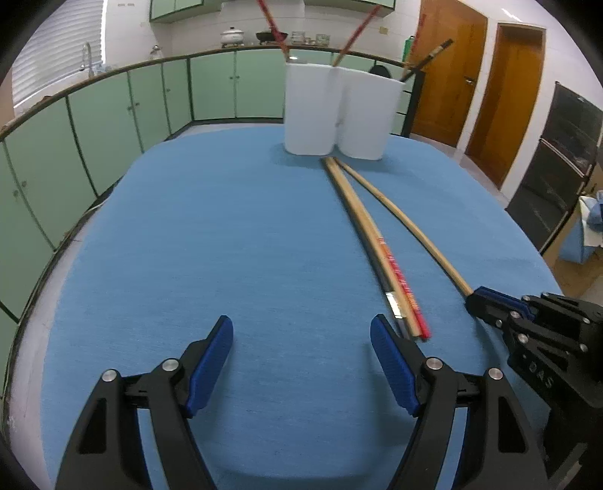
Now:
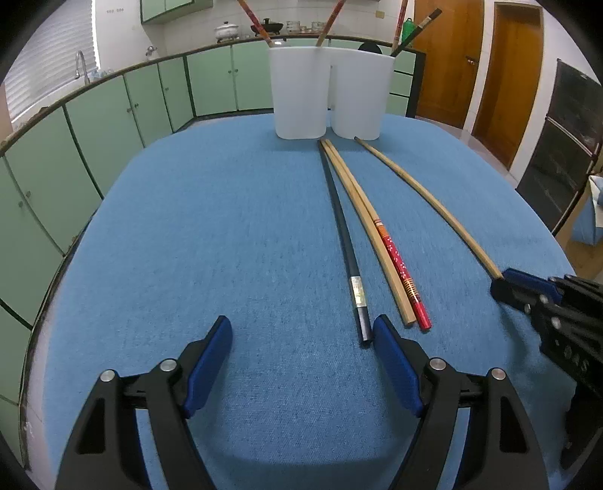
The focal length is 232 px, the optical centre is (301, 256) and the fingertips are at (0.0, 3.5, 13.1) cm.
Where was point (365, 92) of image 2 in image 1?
[373, 114]
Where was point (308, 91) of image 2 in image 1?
[320, 109]
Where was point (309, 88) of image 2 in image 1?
[322, 106]
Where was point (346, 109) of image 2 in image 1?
[354, 129]
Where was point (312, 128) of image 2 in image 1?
[320, 146]
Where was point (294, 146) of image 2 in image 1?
[301, 162]
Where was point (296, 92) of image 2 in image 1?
[308, 109]
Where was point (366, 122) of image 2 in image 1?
[372, 143]
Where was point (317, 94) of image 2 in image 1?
[328, 113]
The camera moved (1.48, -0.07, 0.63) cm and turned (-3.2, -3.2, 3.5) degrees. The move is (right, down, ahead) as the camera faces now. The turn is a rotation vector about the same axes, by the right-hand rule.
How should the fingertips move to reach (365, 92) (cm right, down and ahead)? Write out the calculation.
Same point in image 1: (373, 114)
Lens distortion: too large to triangulate
Estimated depth ≈ 21.2 cm
Right of the camera ≈ 7.4 cm
Down from the camera ≈ -19.1 cm
From the fingertips = (right, down, depth) - fingertips = (7.4, -19.1, 21.2) - (0.0, 3.5, 13.1) = (7.4, -22.6, 8.1) cm
Between the fingers? no
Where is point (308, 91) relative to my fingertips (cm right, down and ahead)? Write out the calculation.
Same point in image 1: (320, 109)
Lens distortion: large, but it mostly cancels out here
With the camera's turn undone = (320, 109) rotated by (3.2, 3.2, -3.5) degrees = (324, 88)
Shift in x = 324 - 308 = 16 px
Pixels from centre = 324 - 301 = 23 px
Depth = (focal length × move right - pixels from centre × move ahead) / shift = (232 × 1.48 - 23 × 0.63) / 16 = (343.36 - 14.49) / 16 = 328.87 / 16 = 20.6 cm
Right of the camera ≈ 0.7 cm
Down from the camera ≈ -18.1 cm
From the fingertips = (right, down, depth) - fingertips = (0.7, -18.1, 20.6) - (0.0, 3.5, 13.1) = (0.7, -21.6, 7.5) cm
Between the fingers? no
